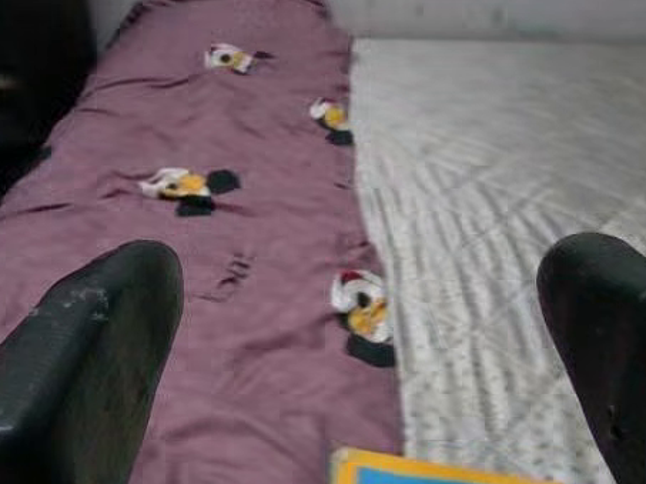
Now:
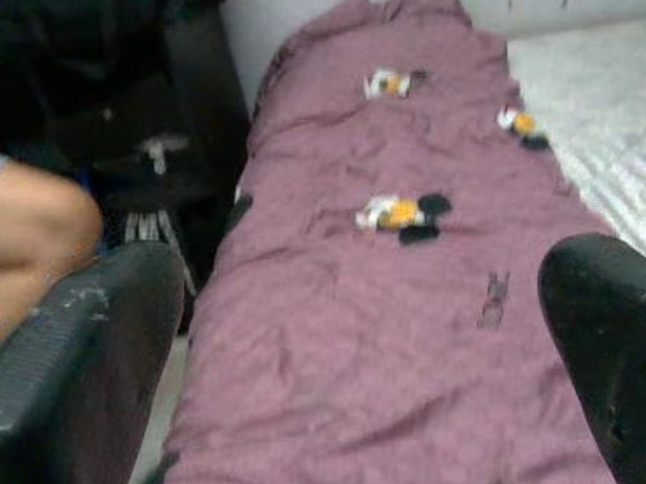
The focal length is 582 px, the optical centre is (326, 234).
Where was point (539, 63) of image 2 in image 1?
[379, 64]
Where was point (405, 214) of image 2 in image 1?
[191, 187]
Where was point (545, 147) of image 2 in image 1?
[348, 143]
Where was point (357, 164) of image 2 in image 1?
[167, 132]
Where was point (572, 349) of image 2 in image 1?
on the gripper
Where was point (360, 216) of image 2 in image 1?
[144, 183]
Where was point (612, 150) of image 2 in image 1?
[407, 155]
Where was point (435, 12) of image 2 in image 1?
out of view
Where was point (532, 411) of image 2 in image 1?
[217, 382]
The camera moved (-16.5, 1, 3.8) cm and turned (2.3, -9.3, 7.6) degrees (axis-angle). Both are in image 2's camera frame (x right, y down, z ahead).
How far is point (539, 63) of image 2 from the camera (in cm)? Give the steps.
Match in image 1: (379, 64)
Lens distortion: small
Corrected for the turn = (379, 64) rotated by (-2.3, 9.3, -7.6) degrees = (453, 73)
Shift in x = 453 − 539 = -86 px
Pixels from centre = 453 − 326 = 127 px
Depth = (focal length × move right − pixels from centre × move ahead) / shift = (582 × (-16.5) − 127 × 3.8) / (-86) = (-9603 − 482.6) / (-86) = -10085.6 / (-86) = 117.3 cm
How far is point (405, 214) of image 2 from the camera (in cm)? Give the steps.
Match in image 1: (191, 187)
Lens distortion: small
Corrected for the turn = (191, 187) rotated by (-2.3, 9.3, -7.6) degrees = (284, 223)
Shift in x = 284 − 405 = -121 px
Pixels from centre = 284 − 326 = -42 px
Depth = (focal length × move right − pixels from centre × move ahead) / shift = (582 × (-16.5) − (-42) × 3.8) / (-121) = (-9603 − (-159.6)) / (-121) = -9443.4 / (-121) = 78.0 cm
